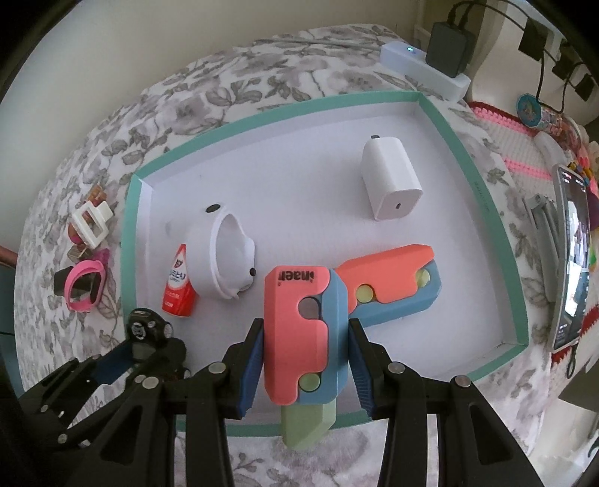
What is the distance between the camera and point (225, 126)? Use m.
roughly 0.163 meters
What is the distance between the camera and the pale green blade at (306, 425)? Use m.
roughly 0.101 meters
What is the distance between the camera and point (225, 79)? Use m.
roughly 0.231 meters
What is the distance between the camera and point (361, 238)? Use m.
roughly 0.156 meters
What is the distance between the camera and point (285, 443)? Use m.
roughly 0.101 meters
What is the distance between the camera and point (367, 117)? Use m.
roughly 0.179 meters
